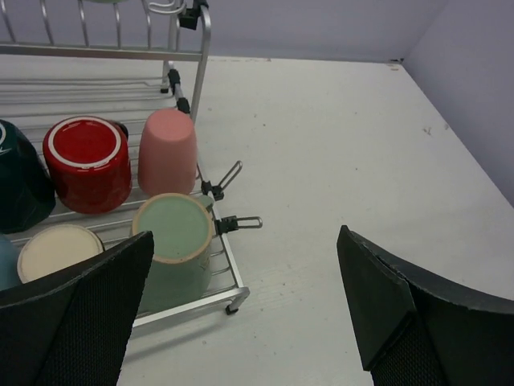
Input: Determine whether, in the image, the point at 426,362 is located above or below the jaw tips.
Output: The point at 426,362 appears below the jaw tips in the image.
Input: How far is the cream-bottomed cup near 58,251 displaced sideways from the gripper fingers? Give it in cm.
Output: 16.7 centimetres to the left to line up with the cream-bottomed cup near 58,251.
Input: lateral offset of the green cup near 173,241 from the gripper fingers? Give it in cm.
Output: For the green cup near 173,241: 7.0 centimetres to the left.
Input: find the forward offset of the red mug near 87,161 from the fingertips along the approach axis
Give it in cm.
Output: Around 16.1 centimetres forward.
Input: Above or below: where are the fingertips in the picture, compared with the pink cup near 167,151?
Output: In the picture, the fingertips are below the pink cup near 167,151.
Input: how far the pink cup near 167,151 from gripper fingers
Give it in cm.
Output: 23.4 centimetres away.
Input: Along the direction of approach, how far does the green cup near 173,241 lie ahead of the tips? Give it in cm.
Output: About 7.4 centimetres, forward only.
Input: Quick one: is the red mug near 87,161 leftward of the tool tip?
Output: yes
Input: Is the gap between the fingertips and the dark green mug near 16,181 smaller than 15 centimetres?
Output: no
